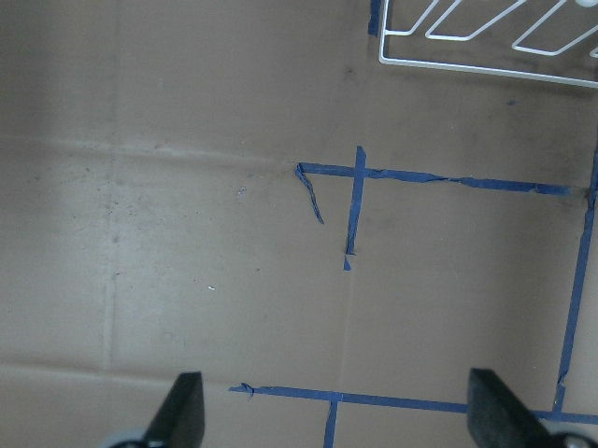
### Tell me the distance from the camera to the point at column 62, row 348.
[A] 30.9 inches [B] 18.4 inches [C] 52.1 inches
B

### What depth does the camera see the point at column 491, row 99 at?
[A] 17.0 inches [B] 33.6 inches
A

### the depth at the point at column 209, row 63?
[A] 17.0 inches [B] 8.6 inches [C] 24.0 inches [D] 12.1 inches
A

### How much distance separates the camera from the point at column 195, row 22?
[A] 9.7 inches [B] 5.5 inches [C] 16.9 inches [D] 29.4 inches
C

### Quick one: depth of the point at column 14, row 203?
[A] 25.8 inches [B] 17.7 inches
B

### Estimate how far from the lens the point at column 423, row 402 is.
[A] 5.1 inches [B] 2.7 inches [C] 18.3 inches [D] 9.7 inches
C

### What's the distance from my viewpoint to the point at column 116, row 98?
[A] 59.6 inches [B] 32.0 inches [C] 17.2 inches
C

